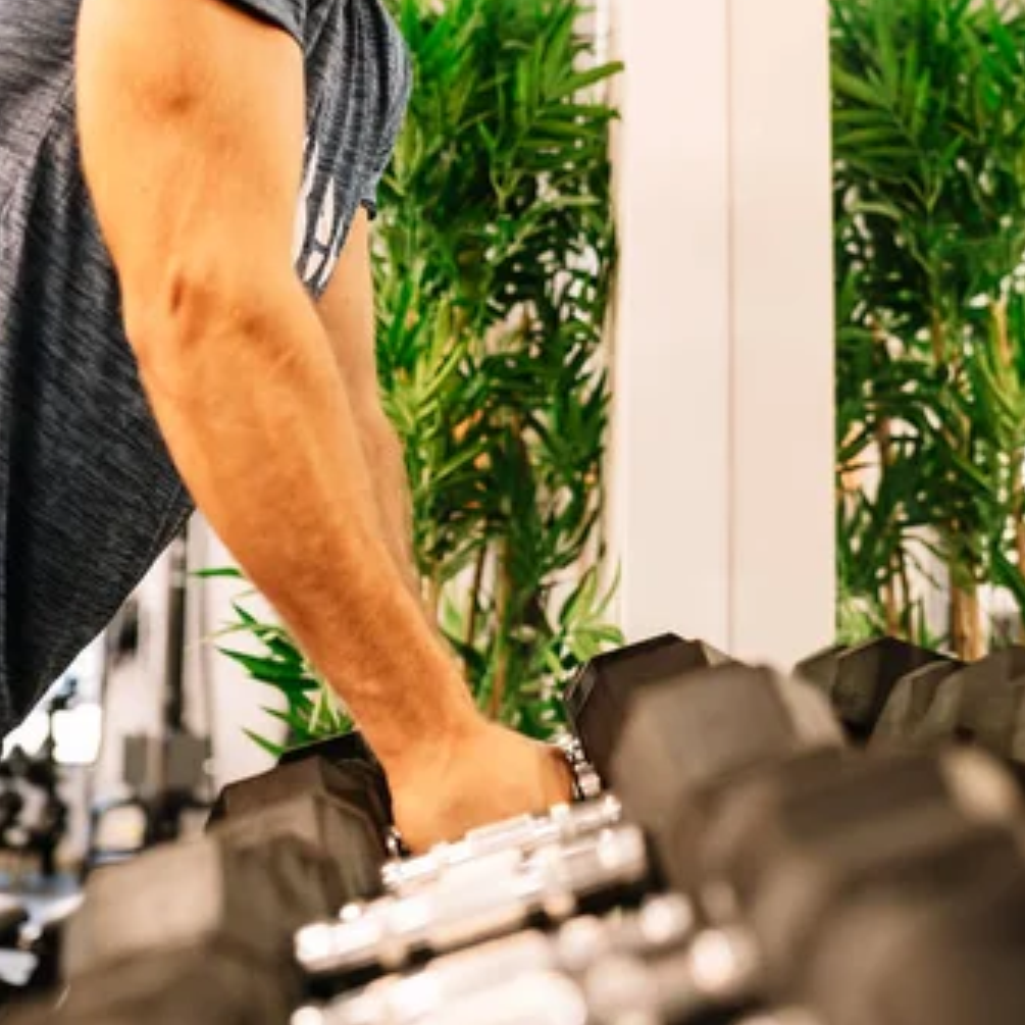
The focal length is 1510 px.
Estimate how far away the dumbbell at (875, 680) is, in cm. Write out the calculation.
Edge pixels: (853, 741), (954, 658)
Actual span ≈ 6.1 cm
Span in pixels = √((954 − 853)² + (741 − 658)²) = 131 px
Depth = focal length × actual span / span in pixels = 1510 × 6.1 / 131 = 70.3 cm
